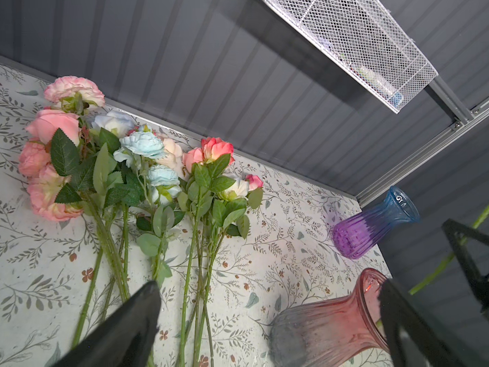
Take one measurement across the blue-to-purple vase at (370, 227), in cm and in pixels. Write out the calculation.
Physical size ~ 23.3 cm
Edges: (338, 249), (410, 200)
Size in pixels = sqrt((410 - 338)**2 + (249 - 200)**2) = 87 px
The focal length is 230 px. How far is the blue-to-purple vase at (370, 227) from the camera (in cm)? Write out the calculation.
Distance = focal length * physical size / size in pixels = 230 * 23.3 / 87 = 61.6 cm
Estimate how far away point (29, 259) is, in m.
0.29
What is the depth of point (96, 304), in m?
0.30
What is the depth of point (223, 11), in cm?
46.2
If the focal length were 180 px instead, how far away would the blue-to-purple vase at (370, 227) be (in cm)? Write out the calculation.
Distance = focal length * physical size / size in pixels = 180 * 23.3 / 87 = 48.2 cm
